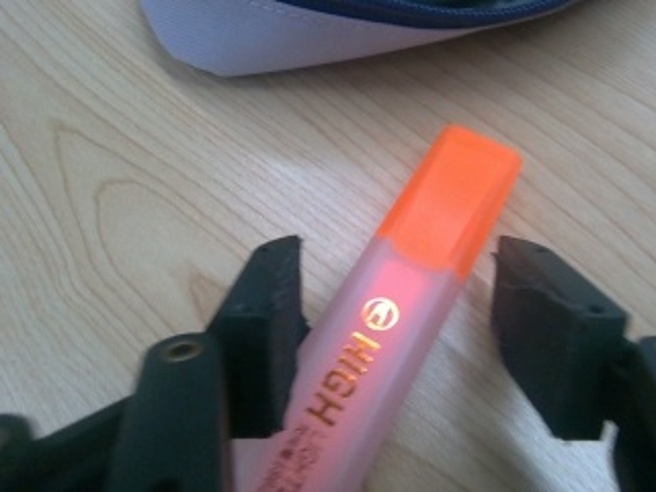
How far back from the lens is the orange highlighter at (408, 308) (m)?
roughly 0.09m
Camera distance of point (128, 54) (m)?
roughly 0.15m
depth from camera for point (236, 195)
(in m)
roughly 0.13m
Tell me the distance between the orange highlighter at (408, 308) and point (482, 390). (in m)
roughly 0.03m
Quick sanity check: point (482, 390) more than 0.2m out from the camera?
no
